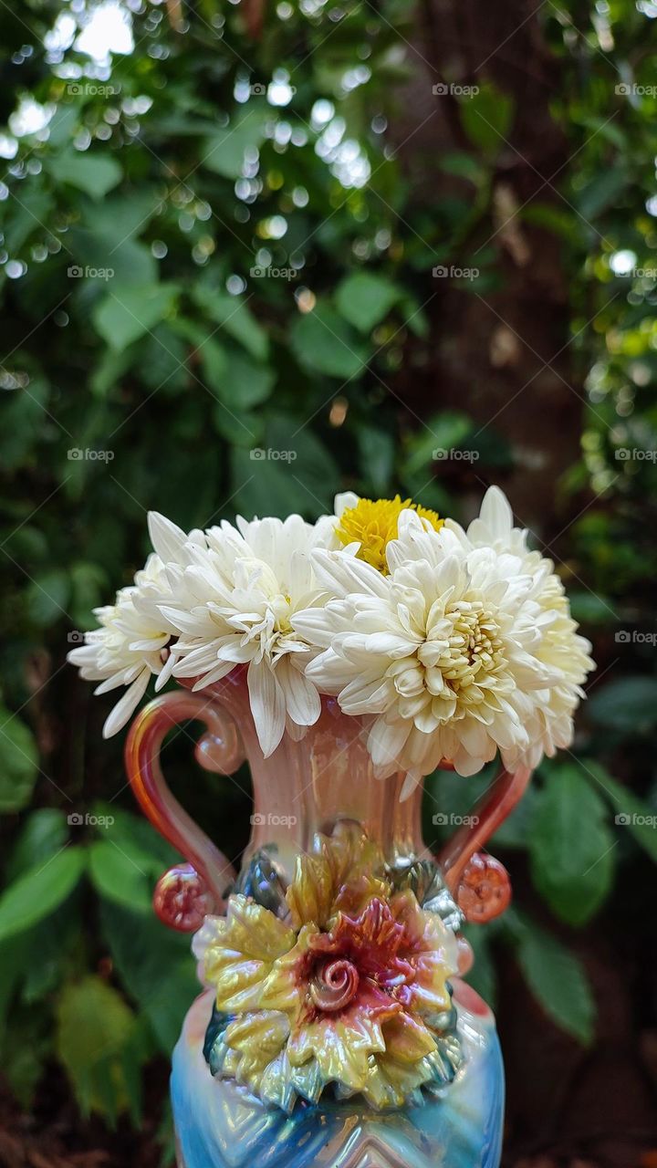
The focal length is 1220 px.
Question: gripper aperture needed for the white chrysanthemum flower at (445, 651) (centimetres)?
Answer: 7.4 centimetres.

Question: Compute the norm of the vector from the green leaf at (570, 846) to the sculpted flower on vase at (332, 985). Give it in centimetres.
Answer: 25.2 centimetres.

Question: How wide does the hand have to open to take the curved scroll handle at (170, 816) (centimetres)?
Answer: 3.0 centimetres.

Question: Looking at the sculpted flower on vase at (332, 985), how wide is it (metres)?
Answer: 0.069 metres.

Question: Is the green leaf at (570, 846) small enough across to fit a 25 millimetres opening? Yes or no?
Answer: No.

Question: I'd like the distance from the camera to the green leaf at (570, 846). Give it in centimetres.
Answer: 54.4 centimetres.

